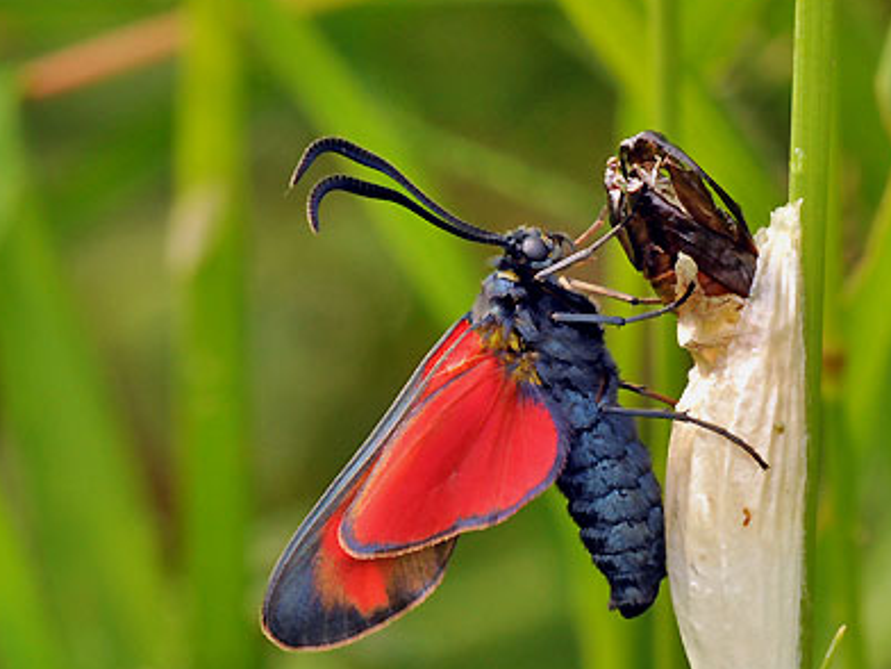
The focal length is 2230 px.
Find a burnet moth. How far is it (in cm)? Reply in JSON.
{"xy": [476, 440], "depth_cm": 9.4}
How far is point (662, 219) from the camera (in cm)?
8.5
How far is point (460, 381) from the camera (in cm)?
9.5
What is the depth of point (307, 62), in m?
0.123
